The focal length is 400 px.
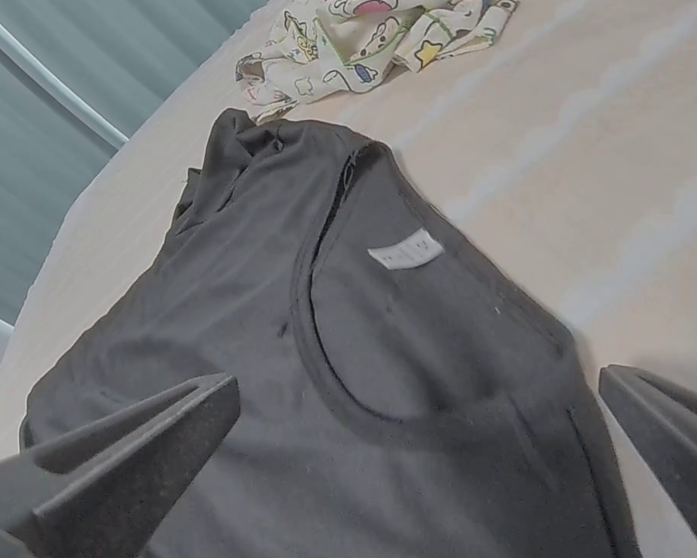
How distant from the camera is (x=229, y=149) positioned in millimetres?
370

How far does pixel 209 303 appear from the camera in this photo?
0.288m

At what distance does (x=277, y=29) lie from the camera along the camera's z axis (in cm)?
39.1

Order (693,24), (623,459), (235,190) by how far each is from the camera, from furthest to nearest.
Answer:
(235,190) > (693,24) > (623,459)

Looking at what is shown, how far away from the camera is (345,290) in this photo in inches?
8.25

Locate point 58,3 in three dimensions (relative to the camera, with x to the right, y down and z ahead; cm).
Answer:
(-114.9, -93.5, 109.4)

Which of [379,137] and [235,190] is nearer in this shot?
[379,137]

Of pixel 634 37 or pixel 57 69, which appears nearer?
pixel 634 37

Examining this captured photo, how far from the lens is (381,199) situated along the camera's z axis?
0.219 meters

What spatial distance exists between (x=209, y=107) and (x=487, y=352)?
2.257 feet

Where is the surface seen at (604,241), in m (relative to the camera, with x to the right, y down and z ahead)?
(0.095, -0.010, 0.130)

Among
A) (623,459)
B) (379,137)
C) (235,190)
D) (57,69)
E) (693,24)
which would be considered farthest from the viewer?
(57,69)

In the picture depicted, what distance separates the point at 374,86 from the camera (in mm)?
289

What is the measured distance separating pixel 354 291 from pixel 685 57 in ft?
0.664

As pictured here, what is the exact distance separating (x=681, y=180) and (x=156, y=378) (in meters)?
0.336

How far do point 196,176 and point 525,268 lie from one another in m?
0.343

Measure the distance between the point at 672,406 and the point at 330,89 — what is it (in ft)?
1.070

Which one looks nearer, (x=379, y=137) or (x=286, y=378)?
(x=286, y=378)

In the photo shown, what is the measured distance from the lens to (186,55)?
1.356m

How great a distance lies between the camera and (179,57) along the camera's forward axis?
4.457 feet

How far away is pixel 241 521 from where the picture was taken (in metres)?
0.182

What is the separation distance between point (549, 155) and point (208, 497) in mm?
244

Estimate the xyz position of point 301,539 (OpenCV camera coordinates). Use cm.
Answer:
(-2.1, 10.7, 15.6)
